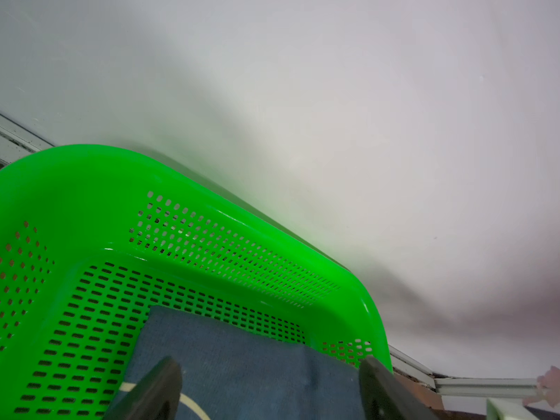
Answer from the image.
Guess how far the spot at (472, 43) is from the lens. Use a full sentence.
The spot at (472, 43) appears at a camera distance of 5.5 inches.
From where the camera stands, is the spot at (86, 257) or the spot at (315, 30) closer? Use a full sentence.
Between the spot at (86, 257) and the spot at (315, 30), the lens is nearest to the spot at (315, 30).
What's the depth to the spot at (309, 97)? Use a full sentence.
In camera coordinates, the spot at (309, 97) has a depth of 6.7 inches.
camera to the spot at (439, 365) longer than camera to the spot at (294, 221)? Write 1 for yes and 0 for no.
1
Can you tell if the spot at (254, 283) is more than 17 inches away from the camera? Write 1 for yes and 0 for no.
0
